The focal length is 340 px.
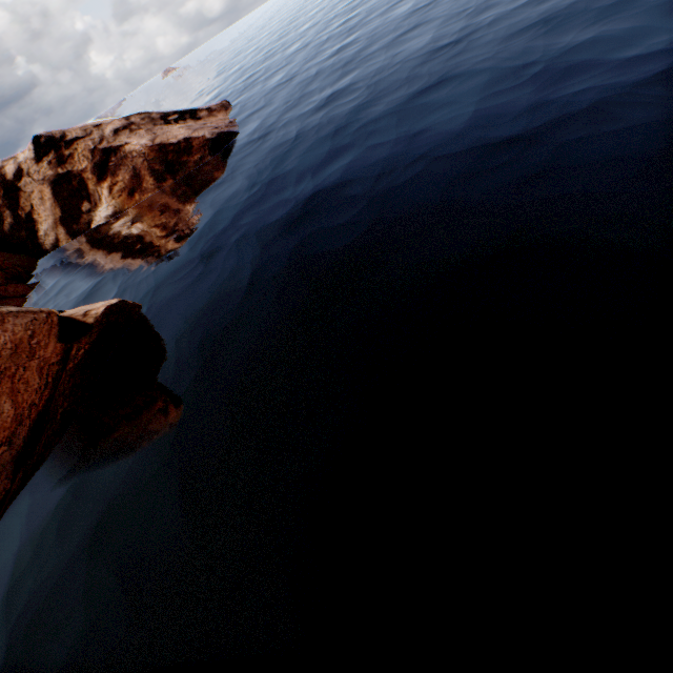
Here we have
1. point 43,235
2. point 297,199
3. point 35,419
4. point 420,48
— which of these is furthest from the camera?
point 43,235

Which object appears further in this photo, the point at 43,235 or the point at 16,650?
the point at 43,235

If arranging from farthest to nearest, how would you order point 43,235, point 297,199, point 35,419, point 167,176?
point 43,235 > point 167,176 > point 297,199 > point 35,419

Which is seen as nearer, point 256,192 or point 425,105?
point 425,105

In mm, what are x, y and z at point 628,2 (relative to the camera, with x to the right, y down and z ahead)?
(17533, -20061, 20219)

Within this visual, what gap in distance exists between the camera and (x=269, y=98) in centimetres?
4578

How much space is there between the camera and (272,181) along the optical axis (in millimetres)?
26234

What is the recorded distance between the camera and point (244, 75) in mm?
70438

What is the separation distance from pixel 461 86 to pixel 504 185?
13.2 meters

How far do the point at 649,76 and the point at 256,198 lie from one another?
22685 millimetres

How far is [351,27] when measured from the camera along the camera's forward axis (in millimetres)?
52812

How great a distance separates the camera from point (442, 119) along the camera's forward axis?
822 inches

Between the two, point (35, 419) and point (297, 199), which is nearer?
point (35, 419)

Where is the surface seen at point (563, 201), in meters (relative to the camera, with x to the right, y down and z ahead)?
(8.52, -5.08, 12.65)

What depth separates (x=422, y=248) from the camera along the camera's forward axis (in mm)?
14297

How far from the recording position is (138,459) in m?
13.5

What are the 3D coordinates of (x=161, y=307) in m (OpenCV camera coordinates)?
(-10.86, -1.79, 20.88)

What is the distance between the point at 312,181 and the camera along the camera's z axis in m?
23.1

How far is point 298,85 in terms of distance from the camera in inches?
1705

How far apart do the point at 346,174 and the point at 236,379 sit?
15.2 meters

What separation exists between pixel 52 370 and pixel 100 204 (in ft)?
111

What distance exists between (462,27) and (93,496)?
4339cm

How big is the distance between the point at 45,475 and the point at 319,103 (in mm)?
37195
